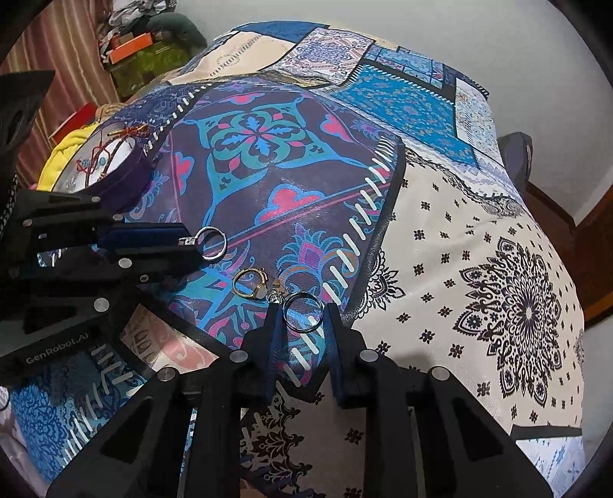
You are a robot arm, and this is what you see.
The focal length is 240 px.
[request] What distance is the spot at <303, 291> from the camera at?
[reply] 13.1 centimeters
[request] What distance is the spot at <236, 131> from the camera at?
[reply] 16.0 centimeters
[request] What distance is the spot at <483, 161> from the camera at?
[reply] 28.8 centimeters
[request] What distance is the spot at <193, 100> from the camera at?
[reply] 18.9 centimeters
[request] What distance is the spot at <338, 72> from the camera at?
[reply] 38.0 centimeters
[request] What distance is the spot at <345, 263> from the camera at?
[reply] 13.4 centimeters
